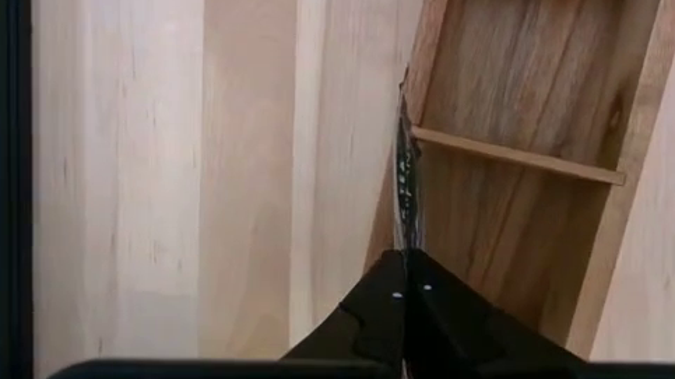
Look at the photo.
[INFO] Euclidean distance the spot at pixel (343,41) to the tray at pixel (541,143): 0.10 meters.
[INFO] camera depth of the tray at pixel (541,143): 0.18 meters.
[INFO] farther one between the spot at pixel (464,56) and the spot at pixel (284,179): The spot at pixel (284,179).
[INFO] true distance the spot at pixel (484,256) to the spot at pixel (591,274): 0.05 meters.
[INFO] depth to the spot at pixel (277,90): 0.21 meters.
